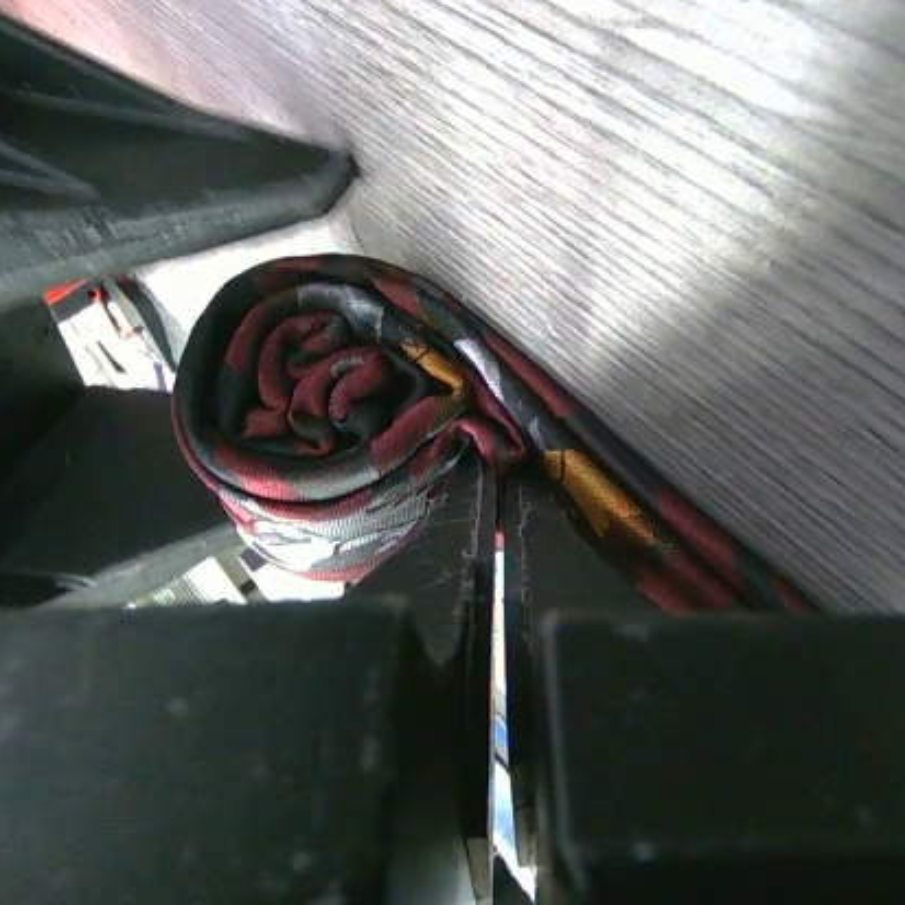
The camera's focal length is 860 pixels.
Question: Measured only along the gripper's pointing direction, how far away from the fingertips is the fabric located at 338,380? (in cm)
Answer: ~0.9 cm

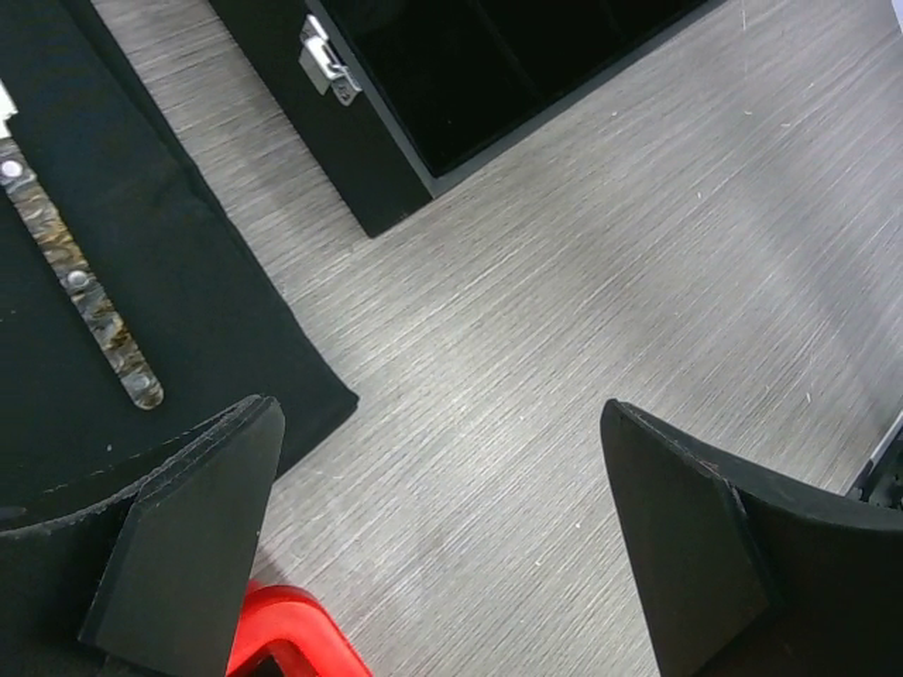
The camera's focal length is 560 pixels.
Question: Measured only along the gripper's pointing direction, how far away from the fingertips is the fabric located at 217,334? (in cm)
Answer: ~7.6 cm

